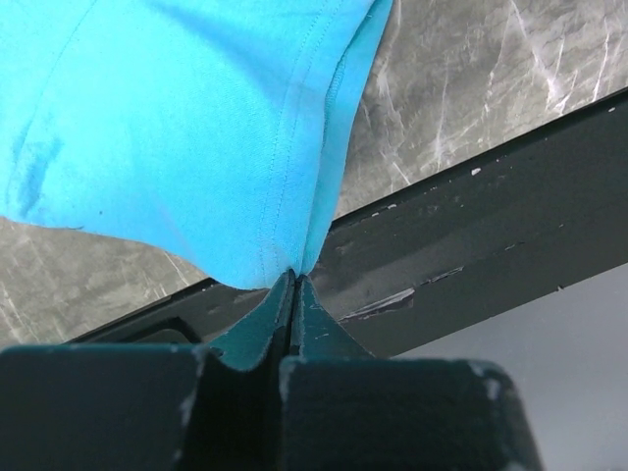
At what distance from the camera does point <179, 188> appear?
21 cm
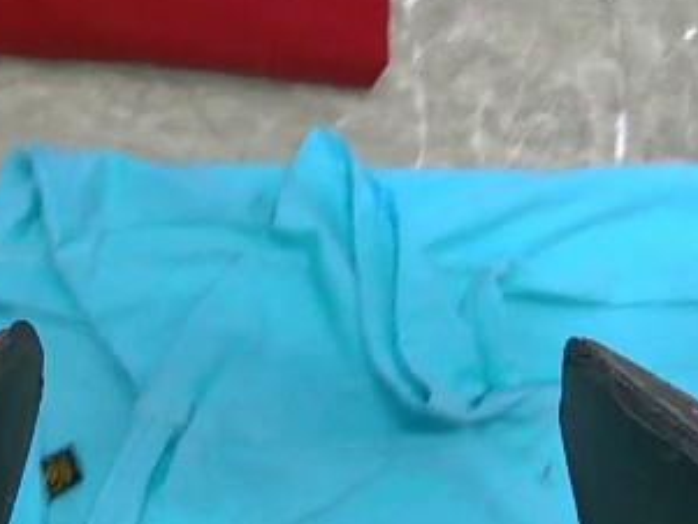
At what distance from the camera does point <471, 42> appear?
51 cm
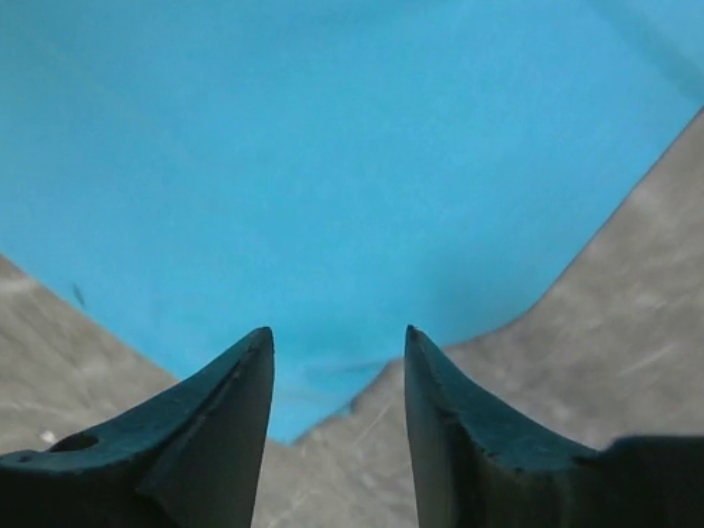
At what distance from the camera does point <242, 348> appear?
13 cm
